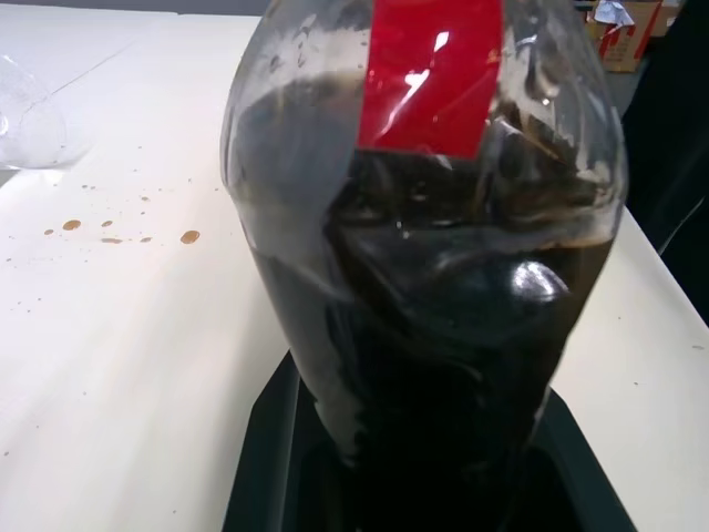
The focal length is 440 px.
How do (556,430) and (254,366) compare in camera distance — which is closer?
(556,430)

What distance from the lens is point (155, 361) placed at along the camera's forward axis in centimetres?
17.0

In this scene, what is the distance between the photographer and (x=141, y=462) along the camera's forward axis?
14.2 centimetres

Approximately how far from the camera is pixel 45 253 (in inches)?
8.57

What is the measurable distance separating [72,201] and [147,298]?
10.6 cm

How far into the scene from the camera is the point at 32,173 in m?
0.27

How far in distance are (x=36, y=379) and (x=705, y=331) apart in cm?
27.6

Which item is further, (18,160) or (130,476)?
(18,160)

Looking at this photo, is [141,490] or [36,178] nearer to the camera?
[141,490]

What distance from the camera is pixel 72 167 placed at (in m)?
0.28

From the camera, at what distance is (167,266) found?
210mm

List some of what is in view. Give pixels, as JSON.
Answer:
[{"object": "drink", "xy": [465, 367]}, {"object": "red label band", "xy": [432, 72]}]

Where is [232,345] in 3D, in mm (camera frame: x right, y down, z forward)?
(-50, 32, 177)

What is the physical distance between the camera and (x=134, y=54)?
1.463 ft

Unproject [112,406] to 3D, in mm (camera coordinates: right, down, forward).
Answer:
(-88, 50, 156)

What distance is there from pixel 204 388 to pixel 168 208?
125mm

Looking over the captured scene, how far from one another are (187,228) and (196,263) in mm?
30

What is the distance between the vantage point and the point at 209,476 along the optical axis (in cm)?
14.0
